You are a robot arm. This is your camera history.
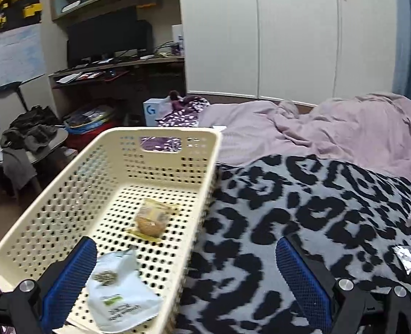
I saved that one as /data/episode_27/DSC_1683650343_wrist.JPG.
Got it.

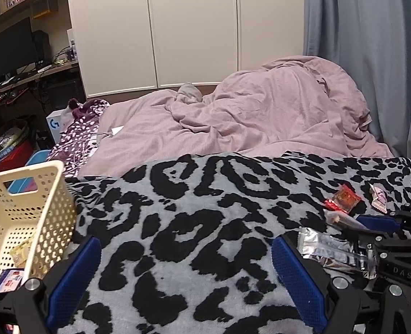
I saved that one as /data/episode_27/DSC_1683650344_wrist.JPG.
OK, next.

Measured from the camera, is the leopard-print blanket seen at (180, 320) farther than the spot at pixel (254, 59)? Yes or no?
no
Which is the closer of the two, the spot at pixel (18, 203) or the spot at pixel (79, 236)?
the spot at pixel (79, 236)
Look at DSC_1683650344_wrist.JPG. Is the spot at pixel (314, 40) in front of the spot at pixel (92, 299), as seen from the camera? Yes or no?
no
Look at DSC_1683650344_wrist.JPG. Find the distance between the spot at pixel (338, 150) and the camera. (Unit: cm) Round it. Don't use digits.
sixty centimetres
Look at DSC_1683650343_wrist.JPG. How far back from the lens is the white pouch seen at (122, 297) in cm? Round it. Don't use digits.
eighteen centimetres
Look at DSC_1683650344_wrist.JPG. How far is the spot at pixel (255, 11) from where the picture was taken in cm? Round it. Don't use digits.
ninety-five centimetres
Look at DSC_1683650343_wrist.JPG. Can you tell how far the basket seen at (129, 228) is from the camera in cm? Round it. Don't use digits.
thirty centimetres
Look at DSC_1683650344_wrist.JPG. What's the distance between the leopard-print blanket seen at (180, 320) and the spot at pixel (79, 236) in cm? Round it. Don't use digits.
fourteen centimetres
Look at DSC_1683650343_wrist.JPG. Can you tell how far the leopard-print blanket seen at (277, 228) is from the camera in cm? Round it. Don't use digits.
twenty-three centimetres
